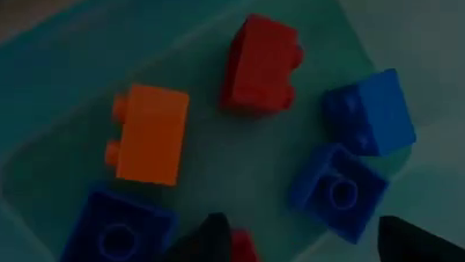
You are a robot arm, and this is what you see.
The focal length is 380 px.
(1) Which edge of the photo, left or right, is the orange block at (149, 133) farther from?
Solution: Right
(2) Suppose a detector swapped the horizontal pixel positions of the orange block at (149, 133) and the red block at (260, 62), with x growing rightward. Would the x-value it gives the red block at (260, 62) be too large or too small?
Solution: Too small
